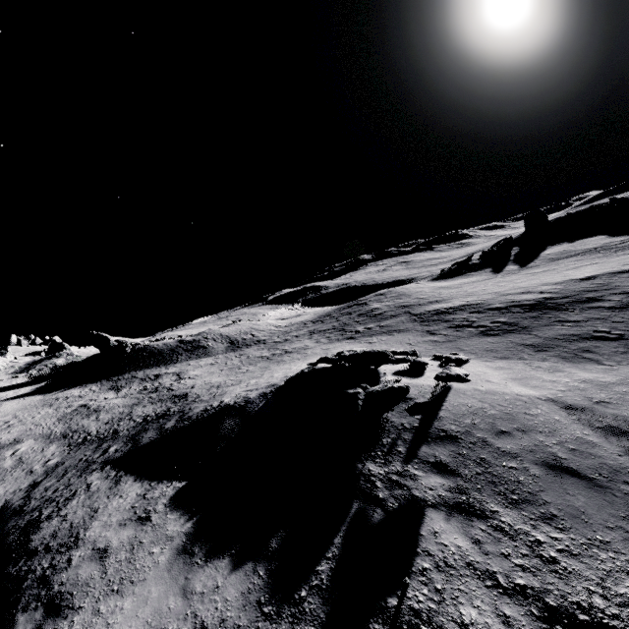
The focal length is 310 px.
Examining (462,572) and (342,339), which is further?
(342,339)

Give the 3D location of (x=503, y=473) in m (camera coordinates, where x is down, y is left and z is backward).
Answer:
(3.49, -4.16, -6.92)

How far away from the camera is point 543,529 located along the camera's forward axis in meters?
5.66

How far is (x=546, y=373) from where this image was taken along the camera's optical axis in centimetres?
1026

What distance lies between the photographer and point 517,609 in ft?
14.6

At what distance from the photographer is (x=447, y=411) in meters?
9.16

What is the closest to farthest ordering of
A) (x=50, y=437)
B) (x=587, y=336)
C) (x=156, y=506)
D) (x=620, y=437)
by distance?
(x=620, y=437), (x=156, y=506), (x=587, y=336), (x=50, y=437)

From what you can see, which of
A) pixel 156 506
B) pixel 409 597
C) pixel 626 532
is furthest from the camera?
pixel 156 506

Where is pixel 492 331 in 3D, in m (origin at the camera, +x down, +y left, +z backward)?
(0.83, -8.59, -15.14)

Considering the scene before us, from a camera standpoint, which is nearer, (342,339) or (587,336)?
(587,336)

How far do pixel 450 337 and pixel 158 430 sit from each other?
47.8ft

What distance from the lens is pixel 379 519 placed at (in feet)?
20.1

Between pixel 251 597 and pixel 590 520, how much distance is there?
6.19m

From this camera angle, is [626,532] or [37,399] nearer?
[626,532]

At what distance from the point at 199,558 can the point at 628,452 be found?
9434 mm

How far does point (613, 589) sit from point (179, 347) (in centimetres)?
3747

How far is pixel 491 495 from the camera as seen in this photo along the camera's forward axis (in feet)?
21.3

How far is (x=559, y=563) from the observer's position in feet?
16.5

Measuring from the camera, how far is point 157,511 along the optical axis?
838cm

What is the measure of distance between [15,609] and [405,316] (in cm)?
2123

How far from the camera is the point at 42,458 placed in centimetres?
1634

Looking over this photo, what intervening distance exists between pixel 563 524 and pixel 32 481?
19.5m

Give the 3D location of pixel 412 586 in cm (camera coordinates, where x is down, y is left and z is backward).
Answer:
(421, -151, -487)
